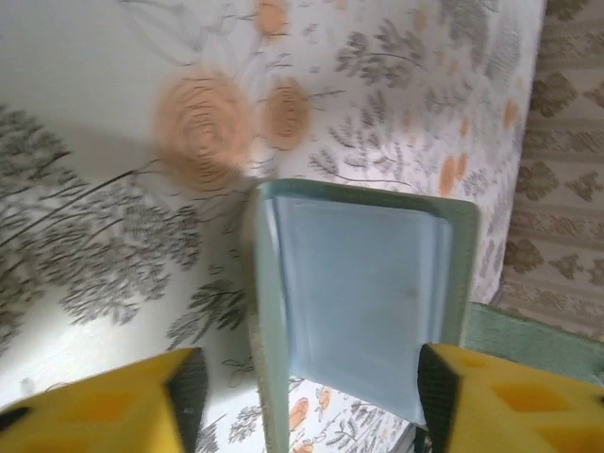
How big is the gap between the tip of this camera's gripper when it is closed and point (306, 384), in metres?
0.13

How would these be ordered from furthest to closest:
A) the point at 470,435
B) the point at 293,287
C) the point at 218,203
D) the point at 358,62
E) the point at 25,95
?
1. the point at 358,62
2. the point at 293,287
3. the point at 218,203
4. the point at 25,95
5. the point at 470,435

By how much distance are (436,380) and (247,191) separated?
0.10 m

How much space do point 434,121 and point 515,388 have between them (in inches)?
9.85

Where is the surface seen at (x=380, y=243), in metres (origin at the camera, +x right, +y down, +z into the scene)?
(0.027, 0.006, 0.129)

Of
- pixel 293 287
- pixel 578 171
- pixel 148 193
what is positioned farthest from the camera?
pixel 578 171

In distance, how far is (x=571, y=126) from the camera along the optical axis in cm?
57.4

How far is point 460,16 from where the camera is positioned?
0.29 m

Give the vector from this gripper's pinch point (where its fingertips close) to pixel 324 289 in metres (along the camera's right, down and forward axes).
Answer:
(0.006, -0.009, 0.057)

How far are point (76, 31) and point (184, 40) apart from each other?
0.103 ft

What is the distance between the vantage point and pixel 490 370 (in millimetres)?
73

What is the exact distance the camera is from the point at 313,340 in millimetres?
164

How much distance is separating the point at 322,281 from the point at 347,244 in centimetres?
2.2

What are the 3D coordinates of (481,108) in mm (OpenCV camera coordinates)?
(183, -123, 377)

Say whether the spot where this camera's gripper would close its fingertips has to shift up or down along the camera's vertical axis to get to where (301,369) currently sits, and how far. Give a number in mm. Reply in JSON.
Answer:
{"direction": "down", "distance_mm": 33}

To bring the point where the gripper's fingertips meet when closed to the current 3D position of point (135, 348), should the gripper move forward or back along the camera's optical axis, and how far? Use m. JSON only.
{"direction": "forward", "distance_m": 0.027}

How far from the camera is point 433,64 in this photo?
264 millimetres

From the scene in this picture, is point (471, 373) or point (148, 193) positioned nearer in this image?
point (471, 373)

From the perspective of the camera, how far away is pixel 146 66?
10.7 centimetres

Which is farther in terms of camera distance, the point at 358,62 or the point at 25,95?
the point at 358,62

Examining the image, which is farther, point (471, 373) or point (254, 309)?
point (254, 309)

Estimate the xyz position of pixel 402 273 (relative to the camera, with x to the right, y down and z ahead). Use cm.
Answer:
(3.4, 1.6, 13.0)

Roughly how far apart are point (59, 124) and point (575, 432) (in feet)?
0.41

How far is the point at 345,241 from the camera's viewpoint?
137mm

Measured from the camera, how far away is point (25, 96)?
0.283 feet

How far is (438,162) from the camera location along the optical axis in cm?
30.8
